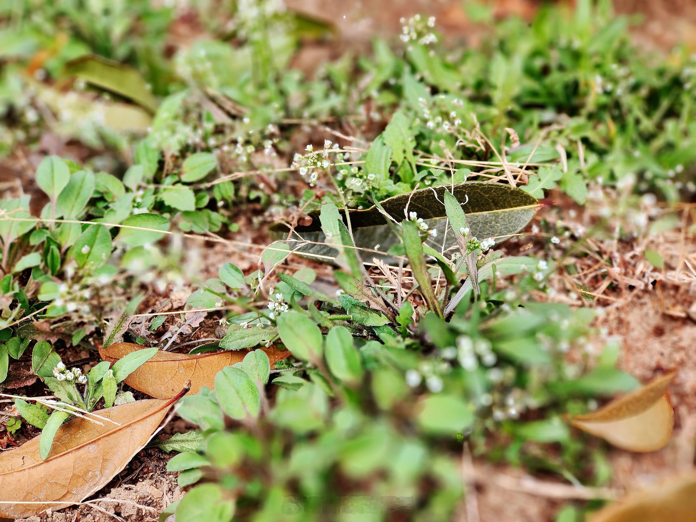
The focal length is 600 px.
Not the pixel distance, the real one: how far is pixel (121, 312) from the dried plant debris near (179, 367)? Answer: 3.9 cm
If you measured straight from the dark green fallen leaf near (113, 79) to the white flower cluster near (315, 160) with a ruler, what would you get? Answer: 20.5 cm
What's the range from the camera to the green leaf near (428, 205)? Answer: 28.5 cm
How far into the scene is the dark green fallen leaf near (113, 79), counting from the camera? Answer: 40.4 cm
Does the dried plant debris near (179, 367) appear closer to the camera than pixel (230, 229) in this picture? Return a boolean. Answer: true
